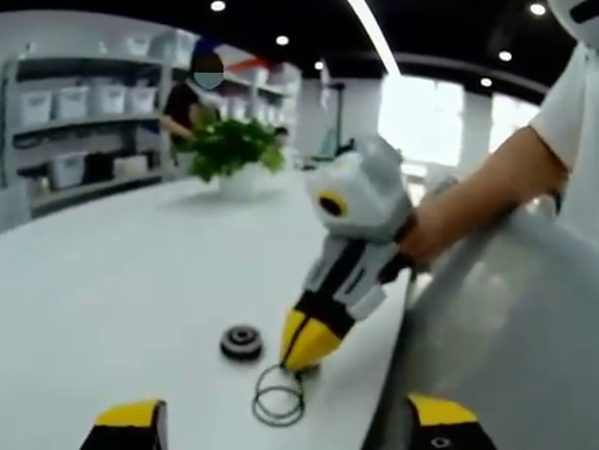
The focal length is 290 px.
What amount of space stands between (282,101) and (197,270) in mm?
4436

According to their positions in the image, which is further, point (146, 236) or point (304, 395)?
point (146, 236)

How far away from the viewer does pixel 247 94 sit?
3.581 m

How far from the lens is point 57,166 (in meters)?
1.671

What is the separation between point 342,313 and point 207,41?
13.304 ft

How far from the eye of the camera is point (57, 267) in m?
0.410

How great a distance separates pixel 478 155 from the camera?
4.316 metres

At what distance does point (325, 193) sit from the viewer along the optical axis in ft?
0.733

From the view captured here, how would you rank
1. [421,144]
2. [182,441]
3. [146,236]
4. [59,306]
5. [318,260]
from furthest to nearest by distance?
[421,144] > [146,236] > [59,306] > [318,260] > [182,441]

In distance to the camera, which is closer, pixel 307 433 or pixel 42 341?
pixel 307 433

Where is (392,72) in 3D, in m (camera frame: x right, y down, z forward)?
(1.733, -2.887, 4.618)

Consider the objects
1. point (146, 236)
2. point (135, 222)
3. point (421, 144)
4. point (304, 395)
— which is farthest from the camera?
point (421, 144)

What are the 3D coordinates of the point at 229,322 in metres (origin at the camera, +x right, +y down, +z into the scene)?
(-0.082, 0.114, 0.317)

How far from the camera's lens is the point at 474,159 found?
435.8 centimetres

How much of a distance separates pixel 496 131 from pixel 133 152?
5.502m

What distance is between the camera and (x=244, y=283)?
411 millimetres

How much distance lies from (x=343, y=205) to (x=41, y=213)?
2.653m

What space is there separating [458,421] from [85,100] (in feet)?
8.164

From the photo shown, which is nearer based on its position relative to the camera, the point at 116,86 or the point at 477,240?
the point at 477,240

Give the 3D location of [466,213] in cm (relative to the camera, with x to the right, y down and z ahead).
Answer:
(17.7, -1.8, 26.9)

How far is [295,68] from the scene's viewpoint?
4663mm

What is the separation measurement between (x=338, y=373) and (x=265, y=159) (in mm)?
793

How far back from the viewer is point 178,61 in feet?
7.780
